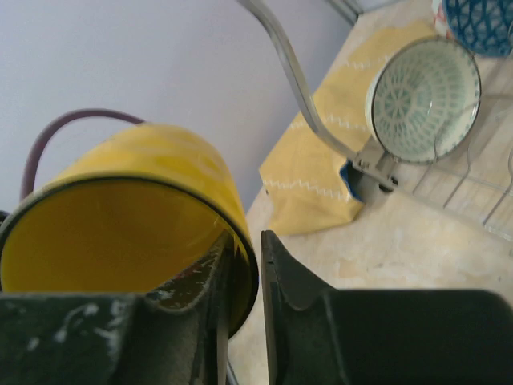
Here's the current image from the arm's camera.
Operator: If you ran np.flipud on the photo, which side would the yellow mug appear on, left or right?
(A) right (B) left
Robot: (B)
Operator: If the image centre were the origin and the x-axis pointed left, would the rack @ x=467, y=184's x value be negative or positive?
(A) negative (B) positive
Robot: (A)
Operator: To get the blue patterned bowl @ x=419, y=95 out of the picture by the longest sideways route, do I slide it left or right?
(A) left (B) right
Robot: (A)
